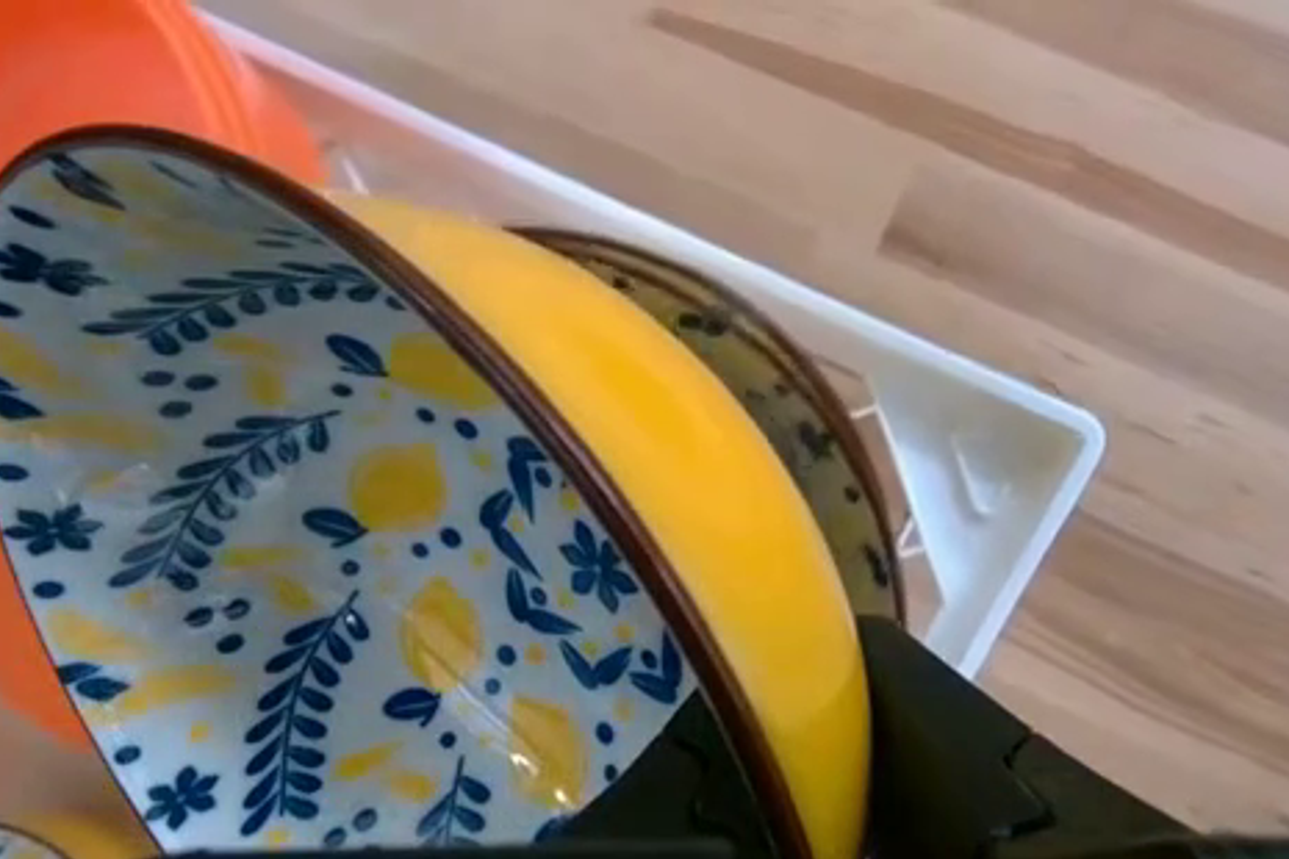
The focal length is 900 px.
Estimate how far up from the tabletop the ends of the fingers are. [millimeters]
Approx. 251 mm

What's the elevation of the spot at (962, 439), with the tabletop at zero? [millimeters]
Approx. 145 mm

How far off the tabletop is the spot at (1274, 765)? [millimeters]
Approx. 0 mm

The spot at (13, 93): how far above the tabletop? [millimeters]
Approx. 174 mm

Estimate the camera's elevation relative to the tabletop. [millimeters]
Approx. 355 mm

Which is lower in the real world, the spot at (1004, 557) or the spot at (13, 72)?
The spot at (1004, 557)

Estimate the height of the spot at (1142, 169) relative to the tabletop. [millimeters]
Approx. 0 mm

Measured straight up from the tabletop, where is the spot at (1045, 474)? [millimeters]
Approx. 150 mm

